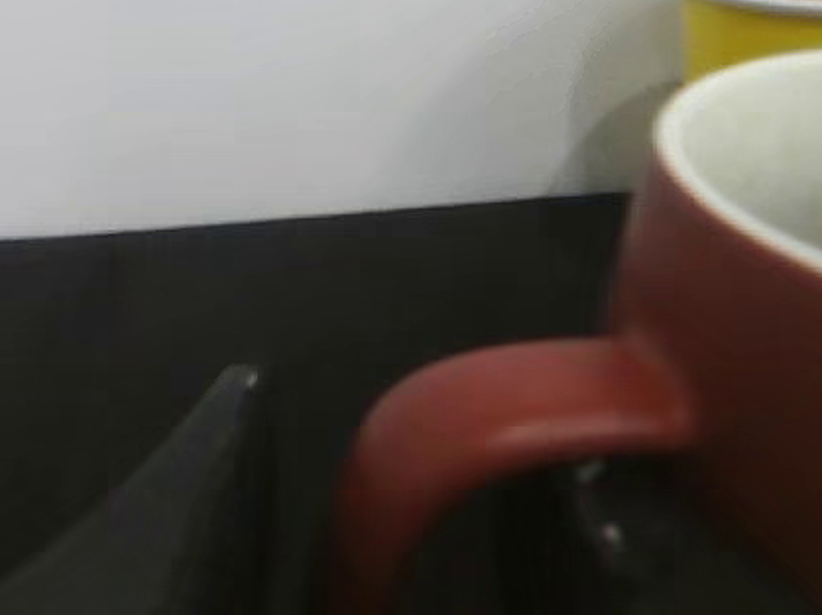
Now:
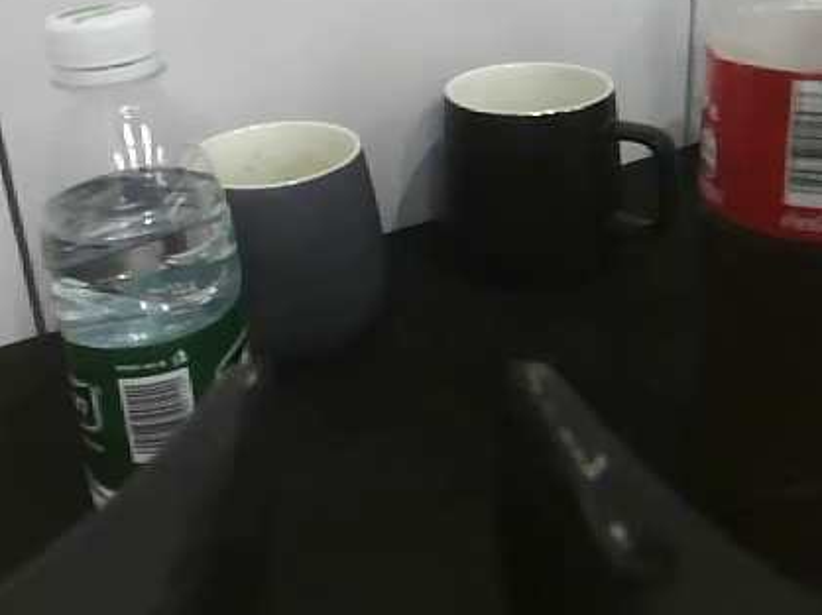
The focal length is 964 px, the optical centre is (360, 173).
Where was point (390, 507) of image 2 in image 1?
out of view
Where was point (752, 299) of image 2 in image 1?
out of view
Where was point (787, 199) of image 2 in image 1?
out of view
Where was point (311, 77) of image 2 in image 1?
out of view
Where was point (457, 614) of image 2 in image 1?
out of view
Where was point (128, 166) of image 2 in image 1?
out of view
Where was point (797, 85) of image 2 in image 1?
out of view
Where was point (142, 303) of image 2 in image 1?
out of view
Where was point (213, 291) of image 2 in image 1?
out of view
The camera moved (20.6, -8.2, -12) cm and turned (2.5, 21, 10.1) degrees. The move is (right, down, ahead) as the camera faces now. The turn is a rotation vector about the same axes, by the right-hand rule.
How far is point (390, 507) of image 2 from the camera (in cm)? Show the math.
In image 1: out of view, so can't triangulate
Depth ≈ 31.0 cm
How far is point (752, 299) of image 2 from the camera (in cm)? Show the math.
In image 1: out of view, so can't triangulate
Depth ≈ 24.8 cm
